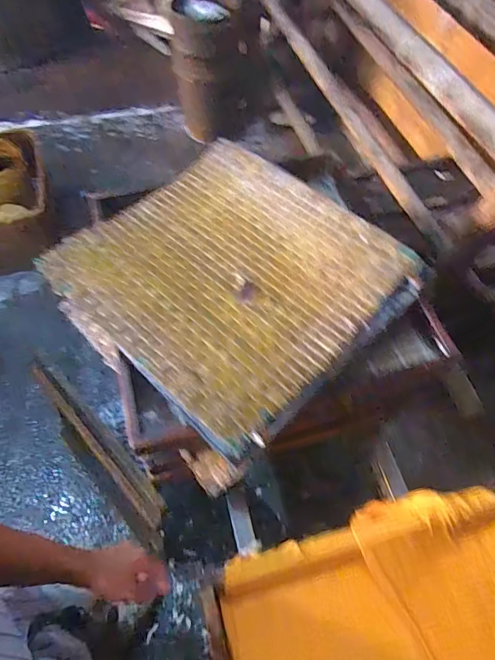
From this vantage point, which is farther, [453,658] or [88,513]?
[88,513]

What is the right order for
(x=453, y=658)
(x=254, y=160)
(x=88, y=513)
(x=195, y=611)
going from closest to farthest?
(x=453, y=658) < (x=254, y=160) < (x=195, y=611) < (x=88, y=513)

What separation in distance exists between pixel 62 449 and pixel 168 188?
1000mm

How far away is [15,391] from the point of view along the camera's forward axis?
1.483m

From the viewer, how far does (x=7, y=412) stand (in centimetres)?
147.0

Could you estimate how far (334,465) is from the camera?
4.188 ft

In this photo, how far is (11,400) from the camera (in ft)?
4.842

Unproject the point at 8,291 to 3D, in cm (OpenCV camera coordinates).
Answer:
(-94.6, -15.2, 170.0)

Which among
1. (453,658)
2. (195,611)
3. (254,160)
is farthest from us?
(195,611)

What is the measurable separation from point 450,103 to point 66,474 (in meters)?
1.539

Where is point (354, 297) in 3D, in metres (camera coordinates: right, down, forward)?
(0.184, -0.057, 0.739)

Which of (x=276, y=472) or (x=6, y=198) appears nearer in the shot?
(x=276, y=472)

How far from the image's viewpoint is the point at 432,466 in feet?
5.110

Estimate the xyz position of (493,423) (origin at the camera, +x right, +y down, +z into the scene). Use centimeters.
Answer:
(85.3, 32.5, 149.1)

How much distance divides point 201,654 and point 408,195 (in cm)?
166.0

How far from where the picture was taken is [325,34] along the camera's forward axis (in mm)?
2222

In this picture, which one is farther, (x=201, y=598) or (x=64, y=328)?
(x=64, y=328)

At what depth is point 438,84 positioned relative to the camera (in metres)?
1.059

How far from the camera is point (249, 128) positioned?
2.449m

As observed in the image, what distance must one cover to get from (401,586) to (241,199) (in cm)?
75.7

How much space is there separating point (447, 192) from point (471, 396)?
70.2cm

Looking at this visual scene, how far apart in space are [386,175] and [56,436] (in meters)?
1.517

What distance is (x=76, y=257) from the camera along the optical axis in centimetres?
71.4
